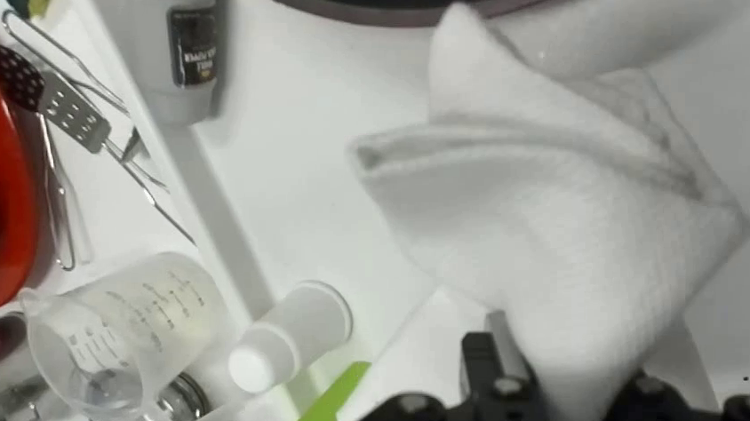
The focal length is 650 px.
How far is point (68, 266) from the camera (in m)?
0.461
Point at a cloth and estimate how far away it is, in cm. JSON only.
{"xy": [556, 213], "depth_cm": 13.6}
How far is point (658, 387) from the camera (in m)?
0.130
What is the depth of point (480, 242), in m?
0.152
